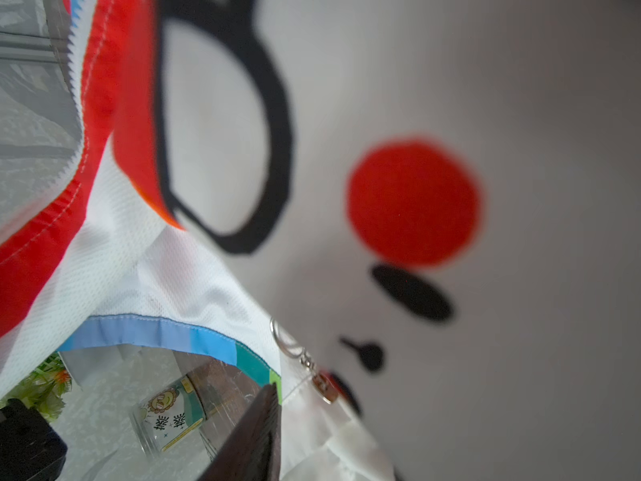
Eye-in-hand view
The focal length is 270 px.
point (108, 63) z-depth:
11.3 cm
depth at point (8, 325):
12.8 cm
point (248, 438) depth:
6.9 cm
point (154, 402) depth from viewpoint:
42.3 cm
